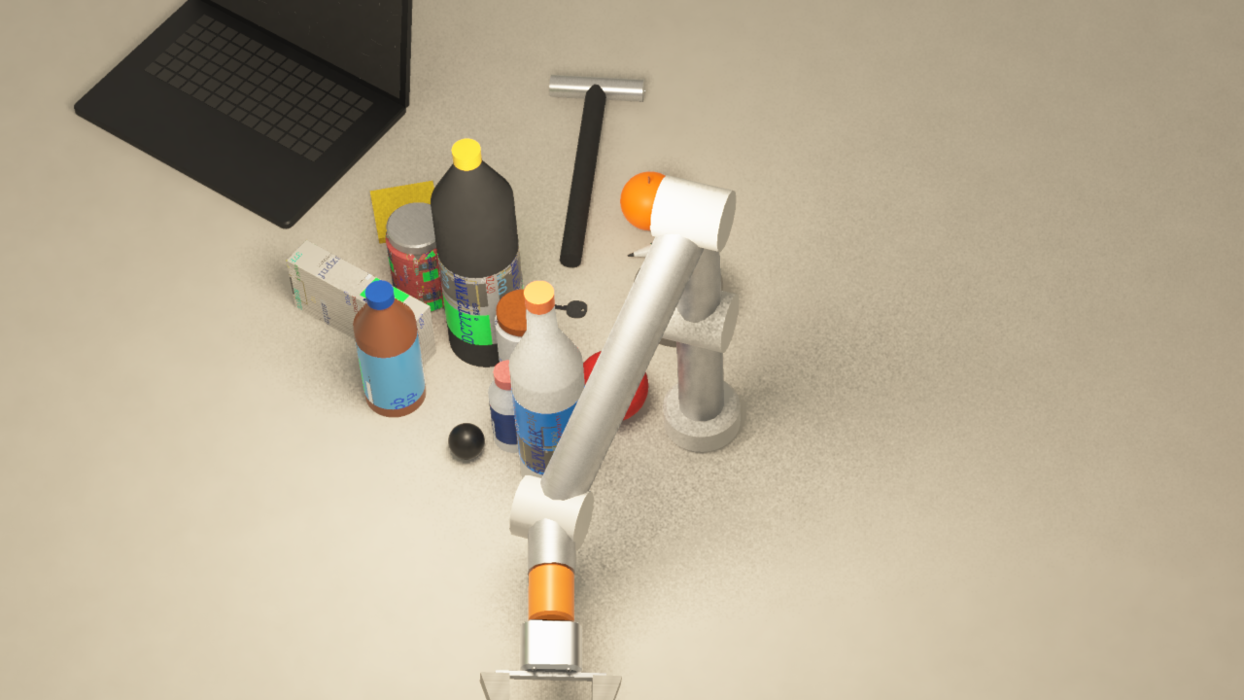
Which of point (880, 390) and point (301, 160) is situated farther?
point (301, 160)

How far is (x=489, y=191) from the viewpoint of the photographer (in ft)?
10.42

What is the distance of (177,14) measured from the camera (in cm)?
370.7

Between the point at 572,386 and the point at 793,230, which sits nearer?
the point at 572,386

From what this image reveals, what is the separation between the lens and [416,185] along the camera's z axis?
3525 mm

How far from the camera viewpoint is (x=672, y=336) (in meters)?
3.15

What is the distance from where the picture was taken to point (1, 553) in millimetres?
3241

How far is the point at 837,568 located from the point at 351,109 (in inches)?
33.51

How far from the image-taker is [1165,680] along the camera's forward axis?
10.128 ft

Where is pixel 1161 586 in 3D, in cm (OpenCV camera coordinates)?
(55.8, 24.5, 315.6)

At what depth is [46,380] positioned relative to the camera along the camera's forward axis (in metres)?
3.38

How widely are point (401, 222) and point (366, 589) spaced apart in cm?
42.1

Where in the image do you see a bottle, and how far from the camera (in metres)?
(389,353), 3.242 metres

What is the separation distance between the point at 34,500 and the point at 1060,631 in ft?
3.60

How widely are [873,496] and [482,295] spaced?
46.8cm

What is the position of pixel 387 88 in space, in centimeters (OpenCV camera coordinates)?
(-27.6, -30.7, 359.8)

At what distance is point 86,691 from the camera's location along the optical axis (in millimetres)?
3130

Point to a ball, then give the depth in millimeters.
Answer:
(466,440), 3262 millimeters

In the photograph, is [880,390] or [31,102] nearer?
[880,390]
